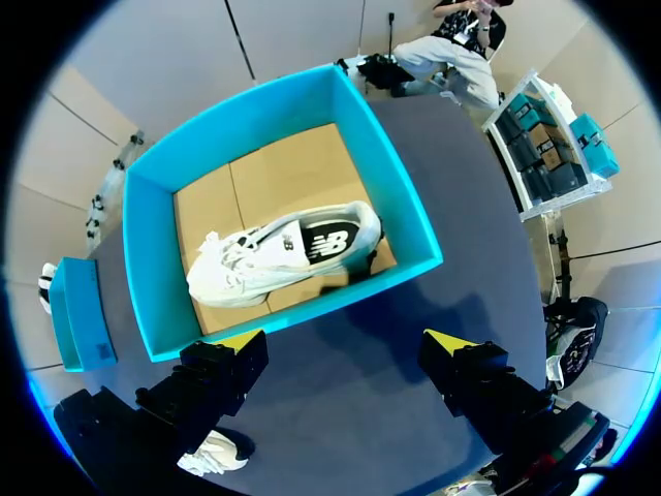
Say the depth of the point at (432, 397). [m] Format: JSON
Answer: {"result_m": 0.31}
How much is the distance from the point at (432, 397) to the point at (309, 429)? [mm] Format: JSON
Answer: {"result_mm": 232}
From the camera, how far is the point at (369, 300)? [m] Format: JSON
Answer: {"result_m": 0.33}
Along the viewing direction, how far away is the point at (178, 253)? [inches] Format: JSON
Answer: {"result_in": 12}
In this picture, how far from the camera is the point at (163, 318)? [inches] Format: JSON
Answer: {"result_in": 9}
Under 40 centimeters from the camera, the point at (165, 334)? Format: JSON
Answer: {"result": true}
